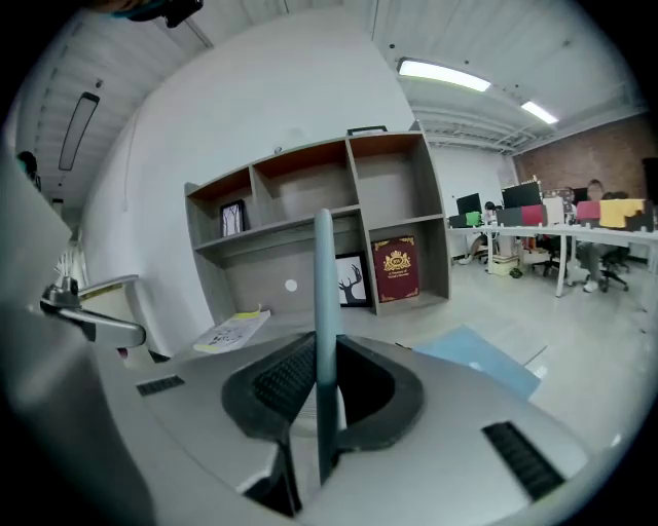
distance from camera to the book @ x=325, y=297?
Looks like 0.107 m.

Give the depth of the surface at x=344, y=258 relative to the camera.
I'd estimate 0.541 m.

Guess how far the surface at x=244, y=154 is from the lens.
Estimated at 0.536 m.

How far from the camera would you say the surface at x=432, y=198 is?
0.435 m.

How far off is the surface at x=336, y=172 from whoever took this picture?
0.529 m from the camera.

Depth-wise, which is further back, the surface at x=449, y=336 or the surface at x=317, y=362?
The surface at x=449, y=336 is more distant.

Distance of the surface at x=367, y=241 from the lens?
About 0.433 m from the camera.

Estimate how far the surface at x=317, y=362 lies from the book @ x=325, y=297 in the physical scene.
Looks like 0.045 m.

